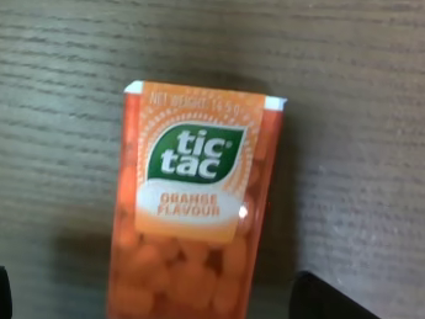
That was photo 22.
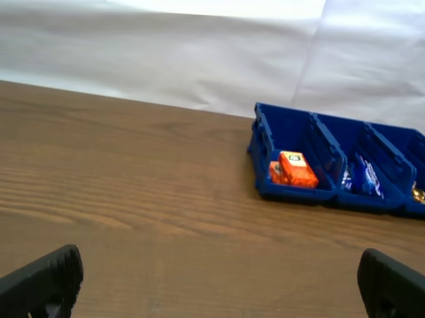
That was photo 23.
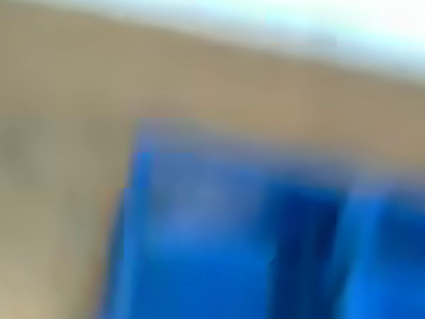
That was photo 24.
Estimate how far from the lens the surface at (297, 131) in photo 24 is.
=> 43.5 centimetres.
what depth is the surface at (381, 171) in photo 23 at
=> 42.2 centimetres.
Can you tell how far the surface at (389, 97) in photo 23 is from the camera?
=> 59.6 centimetres.
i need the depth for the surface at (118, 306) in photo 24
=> 27.5 centimetres.
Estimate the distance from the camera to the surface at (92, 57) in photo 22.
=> 10.3 centimetres.
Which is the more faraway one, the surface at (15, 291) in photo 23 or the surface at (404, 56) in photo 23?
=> The surface at (404, 56) in photo 23.
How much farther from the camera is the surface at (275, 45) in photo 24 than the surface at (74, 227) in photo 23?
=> 15.7 centimetres.
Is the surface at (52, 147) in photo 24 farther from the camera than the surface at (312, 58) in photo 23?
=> No.
